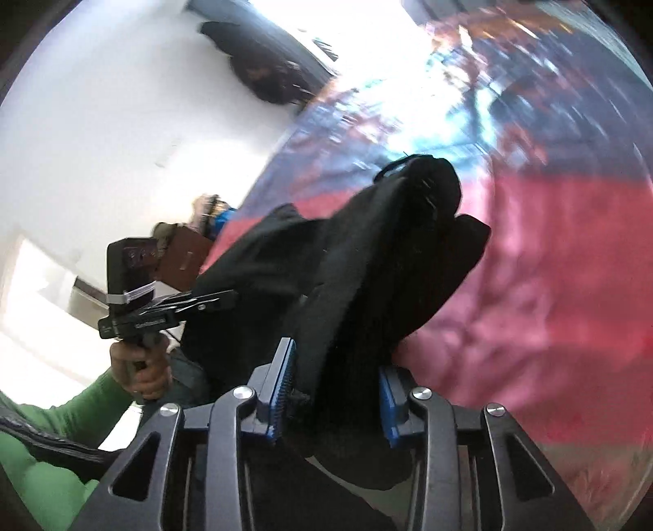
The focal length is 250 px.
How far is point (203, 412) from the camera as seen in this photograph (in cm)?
6.8

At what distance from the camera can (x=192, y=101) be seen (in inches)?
62.09

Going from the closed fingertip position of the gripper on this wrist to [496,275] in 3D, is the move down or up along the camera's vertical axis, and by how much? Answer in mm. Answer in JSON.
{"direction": "up", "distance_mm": 41}

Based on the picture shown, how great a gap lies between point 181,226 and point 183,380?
129.7cm

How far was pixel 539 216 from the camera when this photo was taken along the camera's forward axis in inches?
6.55

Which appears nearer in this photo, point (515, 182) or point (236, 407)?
point (236, 407)

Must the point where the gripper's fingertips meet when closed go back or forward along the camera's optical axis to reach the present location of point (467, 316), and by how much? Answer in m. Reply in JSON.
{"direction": "forward", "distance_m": 0.050}

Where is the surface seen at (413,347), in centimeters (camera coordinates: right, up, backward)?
(7.1, -5.6, -19.8)

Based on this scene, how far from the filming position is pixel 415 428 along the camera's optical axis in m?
0.065

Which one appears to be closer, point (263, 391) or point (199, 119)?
point (263, 391)

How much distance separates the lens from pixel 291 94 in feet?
6.443

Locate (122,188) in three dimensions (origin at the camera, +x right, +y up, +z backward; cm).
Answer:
(-162.2, 72.6, -136.5)

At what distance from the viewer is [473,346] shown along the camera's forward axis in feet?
0.539

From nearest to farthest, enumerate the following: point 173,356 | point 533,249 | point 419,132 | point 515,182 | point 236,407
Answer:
point 236,407
point 533,249
point 515,182
point 419,132
point 173,356

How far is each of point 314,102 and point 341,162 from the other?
84.7 cm

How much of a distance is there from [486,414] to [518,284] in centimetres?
14.7

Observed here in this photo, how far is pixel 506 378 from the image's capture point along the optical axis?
135 millimetres

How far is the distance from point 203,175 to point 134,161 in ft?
2.145

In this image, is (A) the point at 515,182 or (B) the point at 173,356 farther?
(B) the point at 173,356

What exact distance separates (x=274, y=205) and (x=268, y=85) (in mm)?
2164

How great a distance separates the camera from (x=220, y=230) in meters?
1.629

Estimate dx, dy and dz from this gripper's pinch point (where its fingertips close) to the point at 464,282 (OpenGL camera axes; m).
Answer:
(0.115, 0.035, -0.066)

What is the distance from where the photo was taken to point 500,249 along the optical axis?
0.605ft

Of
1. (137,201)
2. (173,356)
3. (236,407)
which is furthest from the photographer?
(137,201)

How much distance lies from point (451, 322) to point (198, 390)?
1.597 ft

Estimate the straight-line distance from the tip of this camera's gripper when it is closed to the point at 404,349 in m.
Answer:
0.100

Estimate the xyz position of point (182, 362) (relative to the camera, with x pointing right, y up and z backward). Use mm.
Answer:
(-334, -185, -480)
